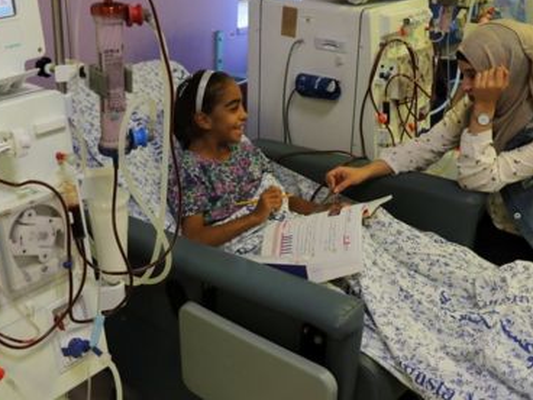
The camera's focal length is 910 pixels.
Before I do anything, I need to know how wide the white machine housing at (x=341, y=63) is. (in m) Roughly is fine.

roughly 0.5 meters

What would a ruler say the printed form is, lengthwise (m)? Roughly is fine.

roughly 0.4 meters

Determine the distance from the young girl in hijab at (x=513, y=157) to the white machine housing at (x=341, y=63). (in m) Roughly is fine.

roughly 0.6 meters

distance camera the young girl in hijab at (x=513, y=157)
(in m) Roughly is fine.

roughly 2.5 meters

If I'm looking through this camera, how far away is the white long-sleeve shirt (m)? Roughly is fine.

roughly 2.5 meters

